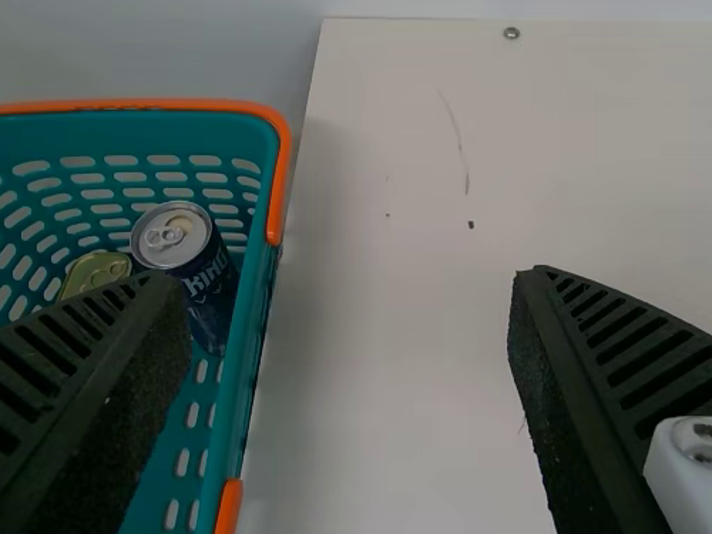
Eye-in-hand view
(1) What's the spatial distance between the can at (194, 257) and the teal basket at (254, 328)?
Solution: 9.4 cm
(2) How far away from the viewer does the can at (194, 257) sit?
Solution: 36.8 cm
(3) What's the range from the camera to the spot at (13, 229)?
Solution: 45.7 cm
